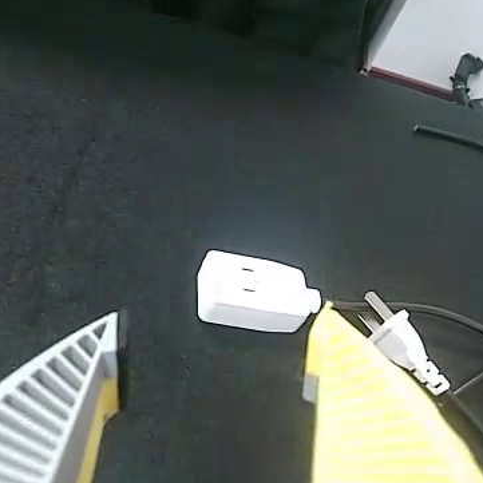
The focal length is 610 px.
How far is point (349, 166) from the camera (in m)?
0.373
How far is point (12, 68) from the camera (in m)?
0.364
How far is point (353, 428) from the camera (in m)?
0.096
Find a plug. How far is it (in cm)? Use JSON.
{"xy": [248, 293], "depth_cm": 27.0}
